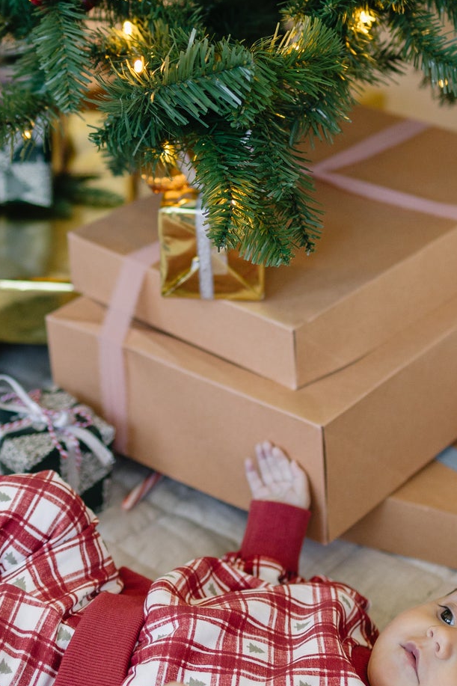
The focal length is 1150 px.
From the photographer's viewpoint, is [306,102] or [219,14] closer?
[306,102]

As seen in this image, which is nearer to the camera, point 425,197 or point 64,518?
point 64,518

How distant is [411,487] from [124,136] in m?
0.52

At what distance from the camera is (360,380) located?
1.15 meters

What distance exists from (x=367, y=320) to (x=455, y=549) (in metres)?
0.26

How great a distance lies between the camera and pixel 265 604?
41.0 inches

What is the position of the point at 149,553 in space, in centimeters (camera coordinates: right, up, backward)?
(-8, -22, -124)

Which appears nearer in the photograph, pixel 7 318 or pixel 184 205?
pixel 184 205

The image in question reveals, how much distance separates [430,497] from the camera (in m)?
1.22

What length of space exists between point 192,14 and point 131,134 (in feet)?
0.45

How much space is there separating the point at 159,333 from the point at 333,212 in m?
0.24

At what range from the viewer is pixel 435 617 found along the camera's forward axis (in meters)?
1.00

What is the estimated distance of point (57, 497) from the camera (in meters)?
1.09

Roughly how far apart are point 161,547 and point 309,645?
29 centimetres

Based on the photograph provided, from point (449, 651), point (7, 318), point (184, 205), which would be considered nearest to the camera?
point (449, 651)

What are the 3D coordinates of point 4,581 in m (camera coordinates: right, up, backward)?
(-0.20, -0.22, -1.06)

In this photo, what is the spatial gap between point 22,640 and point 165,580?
138 mm

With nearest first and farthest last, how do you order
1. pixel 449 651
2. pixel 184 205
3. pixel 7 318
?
pixel 449 651, pixel 184 205, pixel 7 318

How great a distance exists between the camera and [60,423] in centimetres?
126

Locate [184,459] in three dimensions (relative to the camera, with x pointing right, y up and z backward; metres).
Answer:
(-0.05, -0.13, -1.26)

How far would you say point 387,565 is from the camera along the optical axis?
1.24 m

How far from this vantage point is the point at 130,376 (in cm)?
125

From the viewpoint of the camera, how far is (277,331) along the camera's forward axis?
111 centimetres
